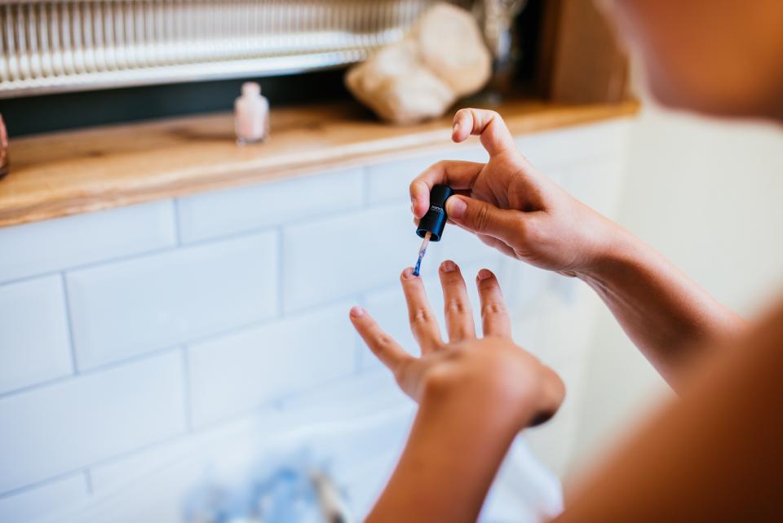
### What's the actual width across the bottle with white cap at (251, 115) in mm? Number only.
28

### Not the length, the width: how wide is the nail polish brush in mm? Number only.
16

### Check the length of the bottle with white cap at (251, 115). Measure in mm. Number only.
50

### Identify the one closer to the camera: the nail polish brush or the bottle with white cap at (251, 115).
nail polish brush

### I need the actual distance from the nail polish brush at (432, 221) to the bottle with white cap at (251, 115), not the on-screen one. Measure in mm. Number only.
242

